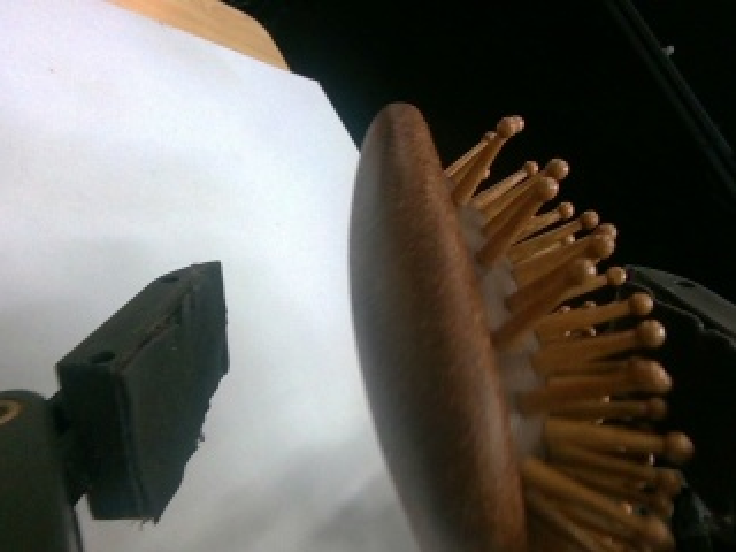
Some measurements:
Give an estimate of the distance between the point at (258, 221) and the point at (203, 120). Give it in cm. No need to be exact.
Around 8 cm.

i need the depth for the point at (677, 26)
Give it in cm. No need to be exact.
Roughly 91 cm from the viewpoint.

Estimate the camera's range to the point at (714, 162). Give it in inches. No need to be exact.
About 35 in.

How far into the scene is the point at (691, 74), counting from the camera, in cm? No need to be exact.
Its depth is about 91 cm.

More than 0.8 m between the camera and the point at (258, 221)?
No

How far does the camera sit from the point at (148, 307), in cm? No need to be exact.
The point at (148, 307) sits about 8 cm away.

